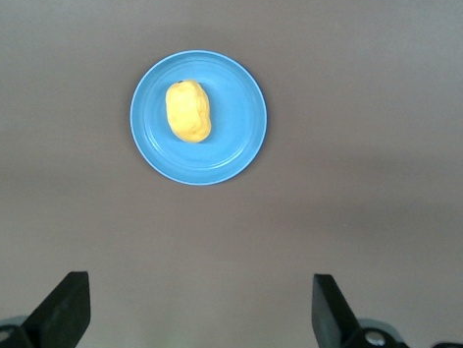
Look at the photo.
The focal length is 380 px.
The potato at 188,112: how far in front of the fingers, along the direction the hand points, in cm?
About 37.1 centimetres
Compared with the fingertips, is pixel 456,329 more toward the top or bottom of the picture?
Bottom
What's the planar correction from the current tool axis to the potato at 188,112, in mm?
43 millimetres to the left / 61 millimetres up
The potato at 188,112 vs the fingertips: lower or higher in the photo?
Higher
